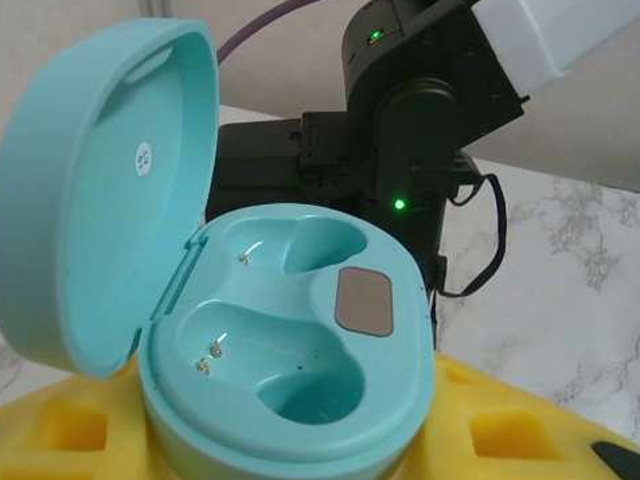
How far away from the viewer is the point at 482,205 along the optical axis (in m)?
0.600

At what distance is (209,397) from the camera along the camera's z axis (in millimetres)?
69

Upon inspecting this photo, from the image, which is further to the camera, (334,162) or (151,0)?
(151,0)

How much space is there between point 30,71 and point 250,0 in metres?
0.311

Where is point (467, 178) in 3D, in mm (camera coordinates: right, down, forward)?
(69, -29, 251)

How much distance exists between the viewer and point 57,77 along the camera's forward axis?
64 mm

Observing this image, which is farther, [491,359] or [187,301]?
[491,359]

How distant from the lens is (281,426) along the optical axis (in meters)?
0.067

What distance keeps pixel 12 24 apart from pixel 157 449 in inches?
24.86

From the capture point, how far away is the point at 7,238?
0.060 m

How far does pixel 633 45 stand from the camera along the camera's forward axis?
1.971 ft

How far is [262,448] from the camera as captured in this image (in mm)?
64

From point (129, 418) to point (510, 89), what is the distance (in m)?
0.200

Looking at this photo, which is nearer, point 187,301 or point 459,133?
point 187,301

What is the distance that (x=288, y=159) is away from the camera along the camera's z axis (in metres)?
0.257

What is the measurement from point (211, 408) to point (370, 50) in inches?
7.32

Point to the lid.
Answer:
(104, 179)

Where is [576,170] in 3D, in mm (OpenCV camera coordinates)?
(336, -92, 713)

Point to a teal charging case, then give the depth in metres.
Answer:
[285,397], 0.082 metres
